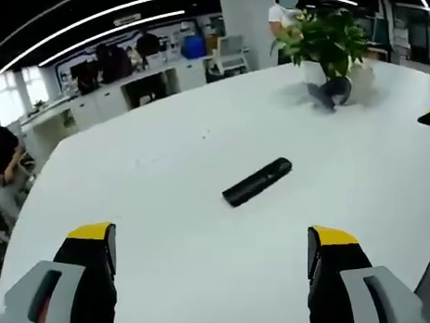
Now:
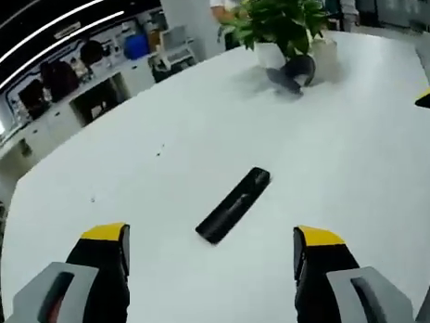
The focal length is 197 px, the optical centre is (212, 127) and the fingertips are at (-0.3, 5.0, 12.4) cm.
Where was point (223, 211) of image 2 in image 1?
[248, 184]
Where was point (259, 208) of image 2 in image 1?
[278, 187]
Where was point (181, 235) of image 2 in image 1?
[208, 197]
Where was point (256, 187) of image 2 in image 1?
[279, 172]
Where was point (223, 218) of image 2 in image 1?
[248, 189]
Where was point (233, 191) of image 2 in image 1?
[260, 171]
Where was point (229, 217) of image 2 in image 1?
[253, 189]
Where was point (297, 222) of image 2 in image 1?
[312, 218]
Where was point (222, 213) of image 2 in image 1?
[247, 185]
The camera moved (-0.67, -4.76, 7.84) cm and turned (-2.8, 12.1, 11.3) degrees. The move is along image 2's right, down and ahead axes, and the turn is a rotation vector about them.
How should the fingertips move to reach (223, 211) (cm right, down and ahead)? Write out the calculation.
Match in image 1: (248, 184)
Lens distortion: too large to triangulate
Estimated depth ≈ 27.7 cm
Right of the camera ≈ 1.6 cm
Down from the camera ≈ 12.7 cm
From the fingertips = (right, down, depth) − fingertips = (1.6, 12.7, 27.7) − (-0.3, 5.0, 12.4) = (1.9, 7.7, 15.3) cm
Between the fingers? no
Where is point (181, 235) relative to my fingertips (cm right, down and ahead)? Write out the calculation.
Match in image 1: (208, 197)
Lens distortion: too large to triangulate
Estimated depth ≈ 26.9 cm
Right of the camera ≈ -4.8 cm
Down from the camera ≈ 16.7 cm
From the fingertips = (right, down, depth) − fingertips = (-4.8, 16.7, 26.9) − (-0.3, 5.0, 12.4) = (-4.5, 11.7, 14.5) cm
Between the fingers? no
